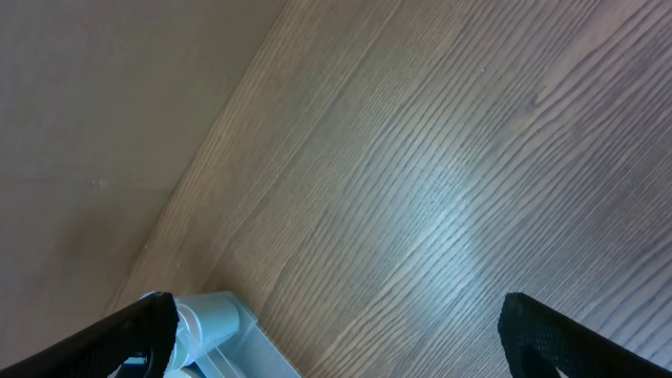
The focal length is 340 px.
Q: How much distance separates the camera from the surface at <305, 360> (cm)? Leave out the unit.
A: 45.7
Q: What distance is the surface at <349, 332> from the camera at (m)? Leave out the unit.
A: 0.433
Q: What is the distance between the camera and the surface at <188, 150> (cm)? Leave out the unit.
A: 56.1
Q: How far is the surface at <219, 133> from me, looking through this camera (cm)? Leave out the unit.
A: 55.2
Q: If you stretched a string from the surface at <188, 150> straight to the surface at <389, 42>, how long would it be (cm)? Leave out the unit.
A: 35.8
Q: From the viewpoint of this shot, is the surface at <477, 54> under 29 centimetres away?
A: nope
